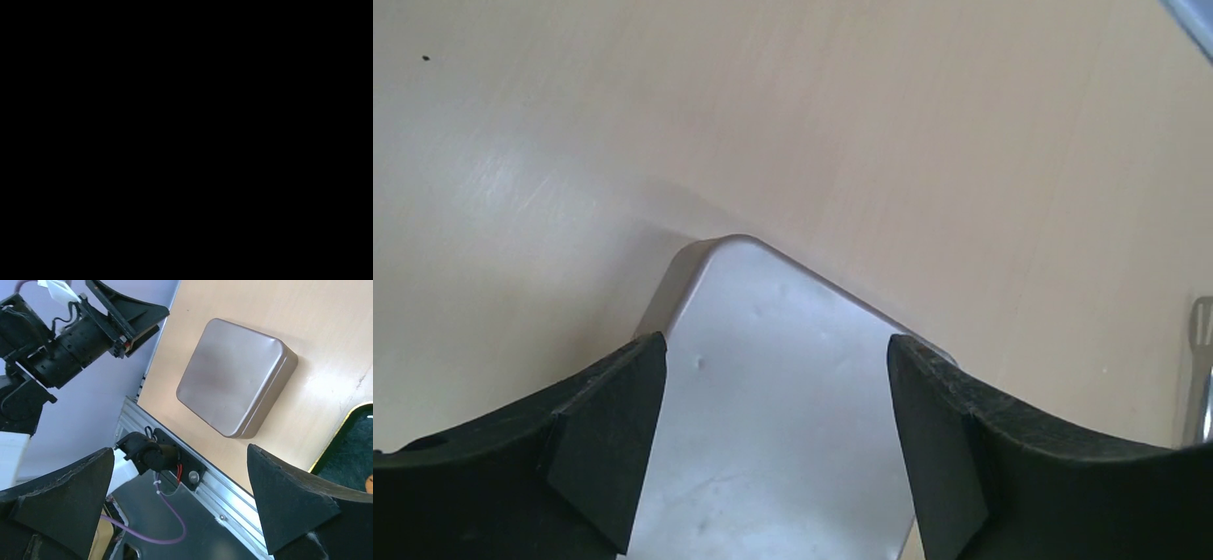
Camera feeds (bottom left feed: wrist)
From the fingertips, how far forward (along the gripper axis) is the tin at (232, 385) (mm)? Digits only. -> 229
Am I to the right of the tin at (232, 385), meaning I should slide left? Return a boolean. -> False
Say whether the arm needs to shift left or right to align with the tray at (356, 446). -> right
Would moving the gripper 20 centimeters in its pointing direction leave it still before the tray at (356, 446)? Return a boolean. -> False
